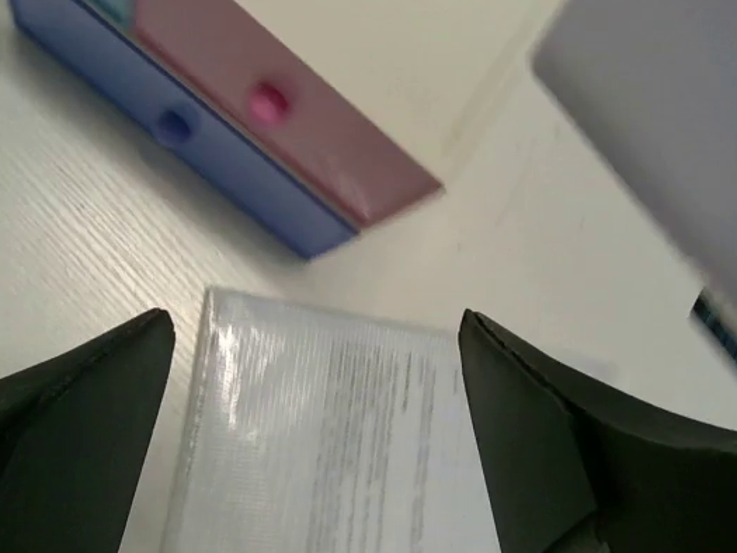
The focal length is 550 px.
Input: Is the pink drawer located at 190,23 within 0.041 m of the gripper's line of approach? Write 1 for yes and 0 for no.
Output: 0
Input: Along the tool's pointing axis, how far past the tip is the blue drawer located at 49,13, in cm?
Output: 20.0 cm.
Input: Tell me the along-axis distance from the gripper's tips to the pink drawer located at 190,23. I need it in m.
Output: 0.140 m.
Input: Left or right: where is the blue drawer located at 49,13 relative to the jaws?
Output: Left.
